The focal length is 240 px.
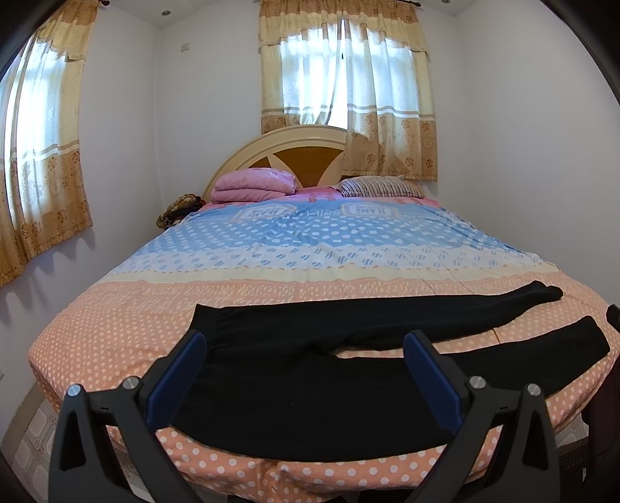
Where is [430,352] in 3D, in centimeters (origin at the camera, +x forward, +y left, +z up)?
(8.4, -5.3, -3.7)

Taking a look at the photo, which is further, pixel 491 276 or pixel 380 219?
pixel 380 219

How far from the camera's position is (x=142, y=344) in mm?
357

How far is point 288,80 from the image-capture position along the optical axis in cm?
151.0

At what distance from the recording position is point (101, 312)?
43.3 cm

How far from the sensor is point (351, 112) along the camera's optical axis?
1568mm

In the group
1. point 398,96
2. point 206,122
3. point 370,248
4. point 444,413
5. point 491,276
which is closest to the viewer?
point 444,413

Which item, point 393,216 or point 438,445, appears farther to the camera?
point 393,216

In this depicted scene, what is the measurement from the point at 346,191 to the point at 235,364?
1424 millimetres

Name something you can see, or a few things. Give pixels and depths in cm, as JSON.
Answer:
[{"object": "headboard", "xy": [295, 155], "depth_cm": 177.5}]

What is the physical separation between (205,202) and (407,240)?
1754mm

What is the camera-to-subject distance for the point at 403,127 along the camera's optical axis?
1592 mm

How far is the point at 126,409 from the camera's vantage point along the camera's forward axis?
0.159 ft

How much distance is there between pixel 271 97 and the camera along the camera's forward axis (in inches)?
62.46

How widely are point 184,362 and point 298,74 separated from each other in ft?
6.939

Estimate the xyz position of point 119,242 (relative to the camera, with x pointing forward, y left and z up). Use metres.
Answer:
(1.443, 1.432, 0.175)

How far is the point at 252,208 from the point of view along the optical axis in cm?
128.5

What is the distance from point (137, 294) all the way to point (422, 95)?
7.626 feet
